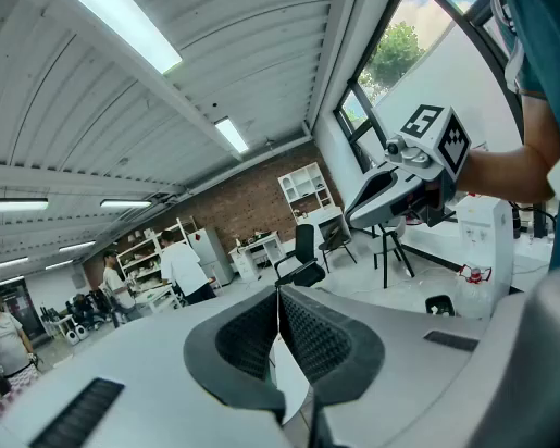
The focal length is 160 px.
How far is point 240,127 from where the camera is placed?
410.5cm

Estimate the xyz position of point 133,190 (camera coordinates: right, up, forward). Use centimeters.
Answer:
(-434.5, 89.0, 382.9)

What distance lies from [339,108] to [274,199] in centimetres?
395.9

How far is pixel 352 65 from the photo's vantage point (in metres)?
2.347

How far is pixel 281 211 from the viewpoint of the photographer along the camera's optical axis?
6474mm

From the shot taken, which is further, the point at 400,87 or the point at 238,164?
the point at 238,164

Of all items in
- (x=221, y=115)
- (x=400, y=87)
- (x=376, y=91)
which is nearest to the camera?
(x=400, y=87)

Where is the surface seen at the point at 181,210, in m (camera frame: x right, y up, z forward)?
(-4.405, 0.543, 6.657)

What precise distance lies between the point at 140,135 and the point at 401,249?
5.283m

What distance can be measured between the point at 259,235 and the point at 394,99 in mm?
5470

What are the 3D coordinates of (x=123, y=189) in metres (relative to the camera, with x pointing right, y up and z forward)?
(-4.365, 0.856, 3.470)

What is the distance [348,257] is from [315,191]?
8.909 feet

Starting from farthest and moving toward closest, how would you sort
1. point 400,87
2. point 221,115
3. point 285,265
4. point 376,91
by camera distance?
point 285,265, point 221,115, point 376,91, point 400,87

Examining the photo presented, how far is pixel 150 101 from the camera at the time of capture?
183.9 cm

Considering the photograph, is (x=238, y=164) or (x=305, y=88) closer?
(x=305, y=88)

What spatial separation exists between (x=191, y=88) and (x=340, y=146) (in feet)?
13.502

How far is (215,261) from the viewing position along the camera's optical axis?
18.929 ft

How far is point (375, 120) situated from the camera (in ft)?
9.629

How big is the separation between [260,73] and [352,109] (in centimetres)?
264.8

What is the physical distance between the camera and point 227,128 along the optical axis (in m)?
2.968

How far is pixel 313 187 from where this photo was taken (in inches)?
233.15

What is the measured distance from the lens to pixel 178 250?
8.953 ft

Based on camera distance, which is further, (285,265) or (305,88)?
(285,265)
